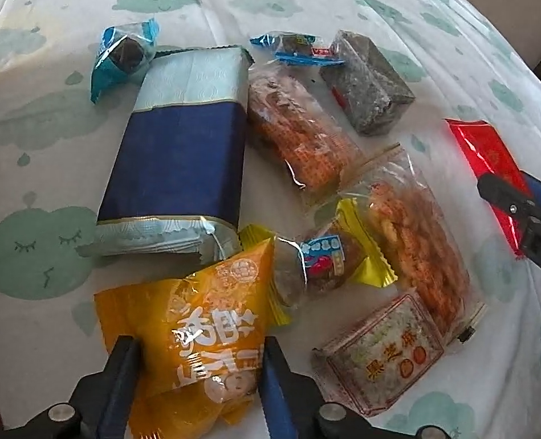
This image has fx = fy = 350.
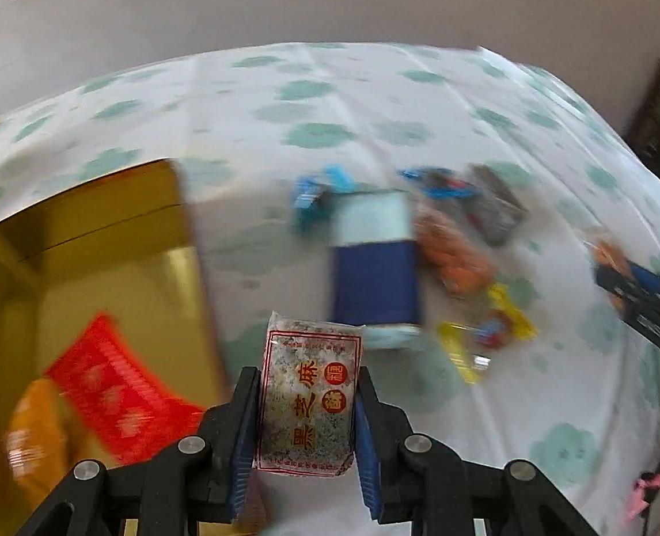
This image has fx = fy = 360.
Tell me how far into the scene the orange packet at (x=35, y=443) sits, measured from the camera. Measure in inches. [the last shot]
4.8in, roughly.

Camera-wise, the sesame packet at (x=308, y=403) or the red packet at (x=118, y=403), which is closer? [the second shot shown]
The sesame packet sits closer.

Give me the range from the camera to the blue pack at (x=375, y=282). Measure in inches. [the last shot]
Roughly 8.2in from the viewpoint.

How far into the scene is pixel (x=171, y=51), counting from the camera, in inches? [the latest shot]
It's about 36.2in away.

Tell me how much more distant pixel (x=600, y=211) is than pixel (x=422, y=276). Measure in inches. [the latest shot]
3.0in, approximately.

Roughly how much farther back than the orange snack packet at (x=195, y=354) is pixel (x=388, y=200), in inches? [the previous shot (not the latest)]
That's about 2.1in.

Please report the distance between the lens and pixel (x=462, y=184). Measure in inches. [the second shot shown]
Approximately 10.5in.

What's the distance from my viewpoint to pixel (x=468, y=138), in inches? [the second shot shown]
13.8in or so.

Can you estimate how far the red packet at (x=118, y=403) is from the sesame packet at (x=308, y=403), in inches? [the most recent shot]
Approximately 5.0in.

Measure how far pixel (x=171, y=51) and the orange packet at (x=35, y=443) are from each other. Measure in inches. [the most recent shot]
~46.8in

